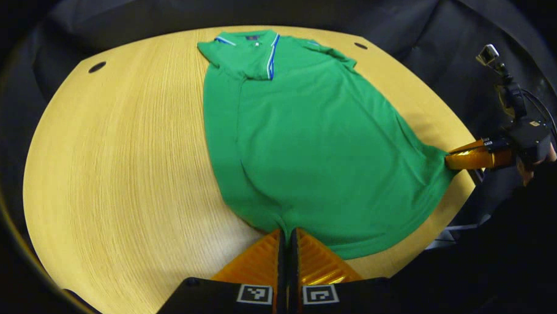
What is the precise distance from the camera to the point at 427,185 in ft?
0.705

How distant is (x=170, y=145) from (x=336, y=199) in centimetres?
19.7

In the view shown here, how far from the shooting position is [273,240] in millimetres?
130

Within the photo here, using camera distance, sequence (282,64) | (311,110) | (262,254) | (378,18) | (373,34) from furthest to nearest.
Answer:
(373,34) > (378,18) > (282,64) > (311,110) > (262,254)

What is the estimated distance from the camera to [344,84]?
1.080 ft

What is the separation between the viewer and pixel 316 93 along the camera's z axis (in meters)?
0.296

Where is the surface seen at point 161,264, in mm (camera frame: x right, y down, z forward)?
(-109, 111, 130)

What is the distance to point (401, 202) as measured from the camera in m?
0.201

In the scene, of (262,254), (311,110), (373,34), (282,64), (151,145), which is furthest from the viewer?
(373,34)

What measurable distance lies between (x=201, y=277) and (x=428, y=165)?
1.107ft

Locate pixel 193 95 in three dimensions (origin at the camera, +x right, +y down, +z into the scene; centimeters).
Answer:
(-12.6, -10.1, 25.6)

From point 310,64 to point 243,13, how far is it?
0.347 m

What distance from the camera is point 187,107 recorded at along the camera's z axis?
0.240 m

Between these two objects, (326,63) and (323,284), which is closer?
(323,284)

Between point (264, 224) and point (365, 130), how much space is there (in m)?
0.204

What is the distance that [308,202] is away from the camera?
187 mm

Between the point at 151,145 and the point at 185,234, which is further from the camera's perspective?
the point at 151,145

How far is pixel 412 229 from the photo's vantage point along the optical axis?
0.182 meters

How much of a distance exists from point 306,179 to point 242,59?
11.26 inches

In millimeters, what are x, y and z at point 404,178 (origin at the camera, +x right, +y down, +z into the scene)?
(168, 33, 221)

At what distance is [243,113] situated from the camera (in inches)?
9.66

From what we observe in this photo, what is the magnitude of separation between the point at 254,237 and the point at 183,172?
0.103 m

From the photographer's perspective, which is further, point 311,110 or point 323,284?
point 311,110
